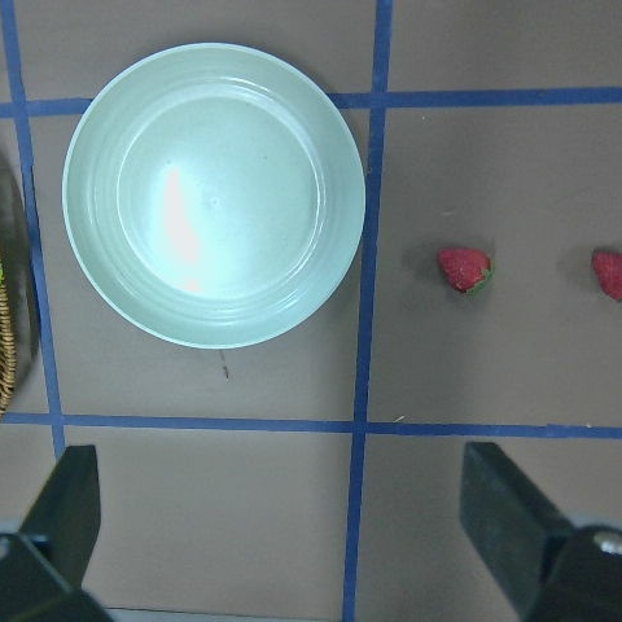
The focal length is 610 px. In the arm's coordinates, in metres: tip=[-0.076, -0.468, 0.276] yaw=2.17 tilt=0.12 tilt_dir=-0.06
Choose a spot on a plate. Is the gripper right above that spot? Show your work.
Plate: at (213, 184)
Where the gripper would land: (288, 249)
Gap right in the picture ≈ -0.051 m
Gap up in the picture ≈ 0.044 m
Picture right, in the arm's axes = (cos(yaw), sin(yaw)) = (cos(2.17), sin(2.17)) = (-0.564, 0.826)
Picture up, in the arm's axes = (-sin(yaw), cos(yaw)) = (-0.826, -0.564)
Move = gap right × picture right + gap up × picture up = -0.051 × (-0.564, 0.826) + 0.044 × (-0.826, -0.564) = (-0.008, -0.067) m
Target = tip + move = (-0.076, -0.468) + (-0.008, -0.067) = (-0.084, -0.535) m
Length of the move = √((-0.008)² + (-0.067)²) = 0.067 m
Lined up (within 0.02 m)? 0.067 ≥ 0.02, so no
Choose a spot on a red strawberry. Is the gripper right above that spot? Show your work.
Red strawberry: at (465, 266)
Where the gripper would land: (288, 249)
Gap right in the picture ≈ 0.115 m
Gap up in the picture ≈ -0.007 m
Picture right, in the arm's axes = (cos(yaw), sin(yaw)) = (cos(2.17), sin(2.17)) = (-0.564, 0.826)
Picture up, in the arm's axes = (-sin(yaw), cos(yaw)) = (-0.826, -0.564)
Move = gap right × picture right + gap up × picture up = 0.115 × (-0.564, 0.826) + (-0.007) × (-0.826, -0.564) = (-0.059, 0.099) m
Target = tip + move = (-0.076, -0.468) + (-0.059, 0.099) = (-0.135, -0.369) m
Length of the move = √((-0.059)² + 0.099²) = 0.115 m
Lined up (within 0.02 m)? 0.115 ≥ 0.02, so no
